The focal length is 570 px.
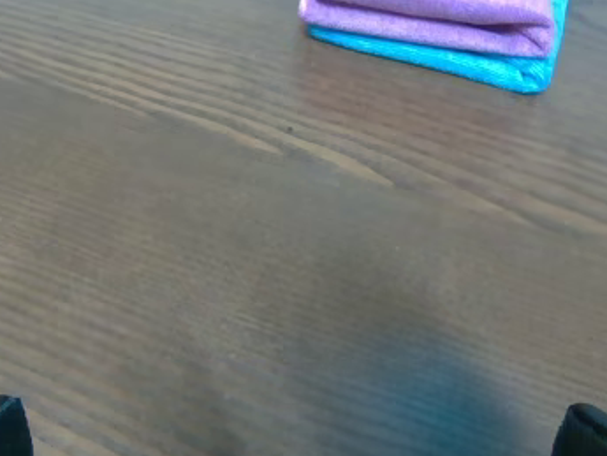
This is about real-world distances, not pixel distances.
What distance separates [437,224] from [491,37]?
13.3 cm

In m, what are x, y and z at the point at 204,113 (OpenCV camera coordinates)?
(-0.056, -0.065, 0.324)

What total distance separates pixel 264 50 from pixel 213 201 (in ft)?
0.45

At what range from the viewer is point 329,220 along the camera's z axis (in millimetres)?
281

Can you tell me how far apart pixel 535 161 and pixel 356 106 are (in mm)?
107

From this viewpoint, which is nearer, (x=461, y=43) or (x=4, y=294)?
(x=4, y=294)

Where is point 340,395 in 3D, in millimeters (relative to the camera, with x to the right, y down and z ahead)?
(14, 65, 224)

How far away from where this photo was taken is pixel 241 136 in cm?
31.5

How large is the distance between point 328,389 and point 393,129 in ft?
0.55

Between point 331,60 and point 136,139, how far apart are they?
5.52 inches

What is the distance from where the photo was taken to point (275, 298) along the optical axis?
25.0cm

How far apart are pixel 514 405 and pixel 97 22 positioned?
335mm

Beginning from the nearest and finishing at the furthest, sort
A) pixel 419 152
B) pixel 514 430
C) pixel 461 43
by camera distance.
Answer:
pixel 514 430 → pixel 419 152 → pixel 461 43

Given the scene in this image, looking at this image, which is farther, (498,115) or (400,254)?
(498,115)

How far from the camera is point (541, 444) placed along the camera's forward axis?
8.64 inches

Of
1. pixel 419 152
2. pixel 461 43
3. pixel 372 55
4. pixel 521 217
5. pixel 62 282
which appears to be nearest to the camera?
pixel 62 282

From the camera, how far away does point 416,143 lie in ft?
1.07

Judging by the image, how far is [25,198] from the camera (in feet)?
0.89

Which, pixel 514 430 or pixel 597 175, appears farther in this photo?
pixel 597 175

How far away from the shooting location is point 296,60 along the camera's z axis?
0.37 m

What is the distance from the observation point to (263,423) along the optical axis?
0.701 ft

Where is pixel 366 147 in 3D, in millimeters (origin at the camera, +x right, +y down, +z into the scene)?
(35, -45, 320)

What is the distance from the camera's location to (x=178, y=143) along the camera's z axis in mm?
306
